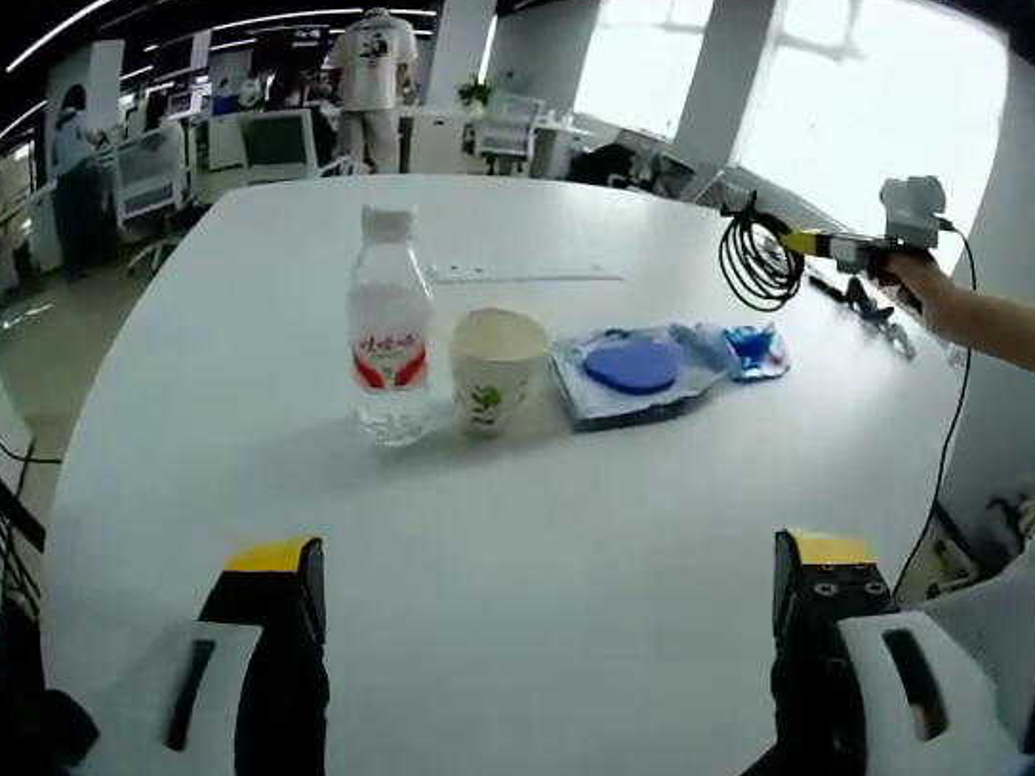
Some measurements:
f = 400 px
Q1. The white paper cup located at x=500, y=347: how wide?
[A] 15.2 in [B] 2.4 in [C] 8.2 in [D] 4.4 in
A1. [B] 2.4 in

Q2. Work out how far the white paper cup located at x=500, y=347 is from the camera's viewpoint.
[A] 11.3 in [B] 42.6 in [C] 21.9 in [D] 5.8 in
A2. [A] 11.3 in

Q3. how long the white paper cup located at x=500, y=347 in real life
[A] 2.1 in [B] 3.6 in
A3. [B] 3.6 in

